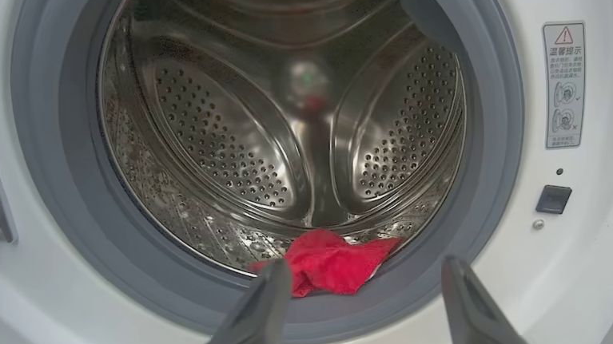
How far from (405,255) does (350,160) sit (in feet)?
1.035

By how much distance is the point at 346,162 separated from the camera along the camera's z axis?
636 mm

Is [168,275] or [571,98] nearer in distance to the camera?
[571,98]

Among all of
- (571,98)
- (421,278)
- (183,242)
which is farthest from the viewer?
(183,242)

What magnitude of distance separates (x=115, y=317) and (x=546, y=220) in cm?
35.5

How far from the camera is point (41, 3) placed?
24.4 cm

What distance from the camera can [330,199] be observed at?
0.671 meters

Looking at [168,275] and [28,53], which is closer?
[28,53]

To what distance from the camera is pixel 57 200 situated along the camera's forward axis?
28.9 cm

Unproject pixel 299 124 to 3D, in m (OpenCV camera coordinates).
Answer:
(-0.008, -0.072, 0.628)

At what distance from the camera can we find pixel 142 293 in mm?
317

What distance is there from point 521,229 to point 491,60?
13.2 centimetres

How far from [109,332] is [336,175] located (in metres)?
0.404

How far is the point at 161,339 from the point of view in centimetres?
33.5

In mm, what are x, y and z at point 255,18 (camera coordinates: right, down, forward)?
(-66, -206, 579)

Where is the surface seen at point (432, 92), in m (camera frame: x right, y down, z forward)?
(0.191, -0.119, 0.587)

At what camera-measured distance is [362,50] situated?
0.574 m

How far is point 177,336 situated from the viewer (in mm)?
333

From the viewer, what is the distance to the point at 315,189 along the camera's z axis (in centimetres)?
66.8

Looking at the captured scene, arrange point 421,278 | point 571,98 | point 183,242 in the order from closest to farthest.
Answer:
1. point 571,98
2. point 421,278
3. point 183,242

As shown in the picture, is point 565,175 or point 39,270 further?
point 39,270

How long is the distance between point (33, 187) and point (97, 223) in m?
0.045

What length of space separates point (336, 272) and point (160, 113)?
1.424 ft
